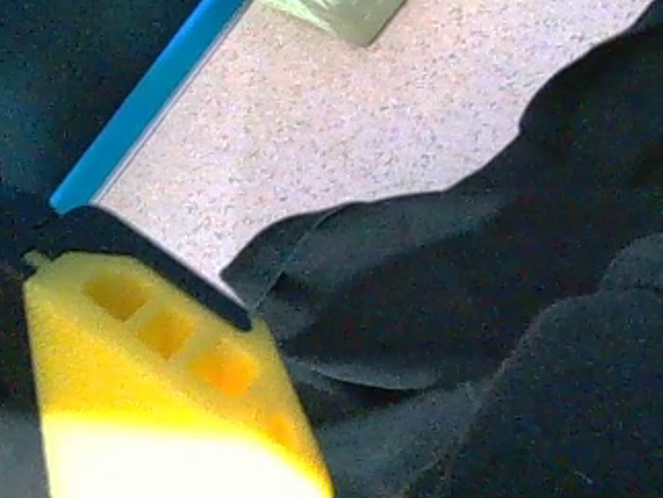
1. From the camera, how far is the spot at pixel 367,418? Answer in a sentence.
Relative to the camera, the spot at pixel 367,418 sits at a depth of 15.0 inches.
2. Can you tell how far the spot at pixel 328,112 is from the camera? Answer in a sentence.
The distance between the lens and the spot at pixel 328,112 is 21.5 inches.
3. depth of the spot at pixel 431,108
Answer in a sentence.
The camera sees the spot at pixel 431,108 at a depth of 19.3 inches.
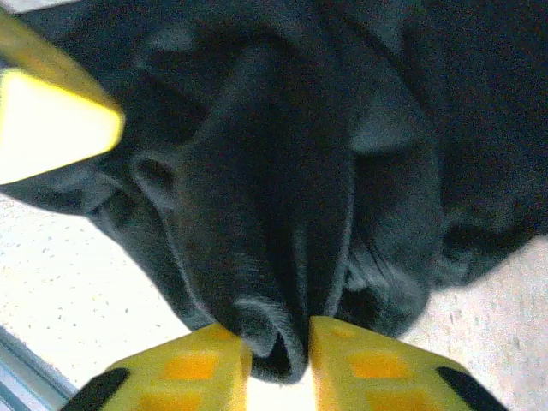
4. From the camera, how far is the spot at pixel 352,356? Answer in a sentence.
Relative to the camera, the spot at pixel 352,356 sits at a depth of 2.8 inches.
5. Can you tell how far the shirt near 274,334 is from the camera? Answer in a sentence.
The distance between the lens and the shirt near 274,334 is 3.2 inches.
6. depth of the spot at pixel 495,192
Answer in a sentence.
The camera sees the spot at pixel 495,192 at a depth of 5.0 inches.
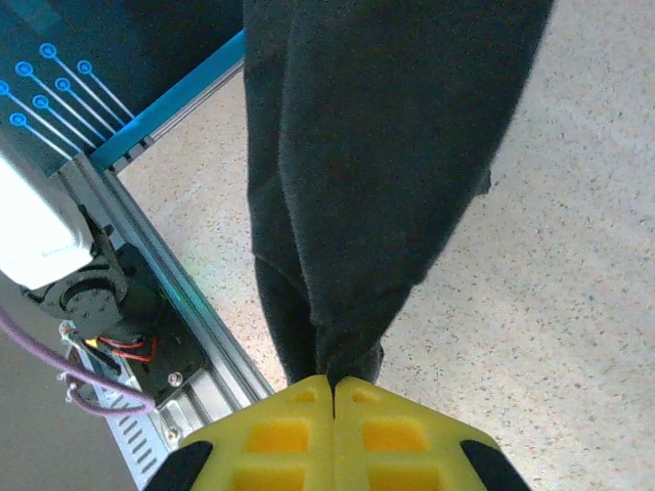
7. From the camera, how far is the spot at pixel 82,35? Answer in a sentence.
Relative to the camera, the spot at pixel 82,35 sits at a depth of 19.9 inches.
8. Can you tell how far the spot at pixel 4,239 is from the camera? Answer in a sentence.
The distance between the lens and the spot at pixel 4,239 is 10.0 inches.
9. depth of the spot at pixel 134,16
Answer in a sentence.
The camera sees the spot at pixel 134,16 at a depth of 20.8 inches.
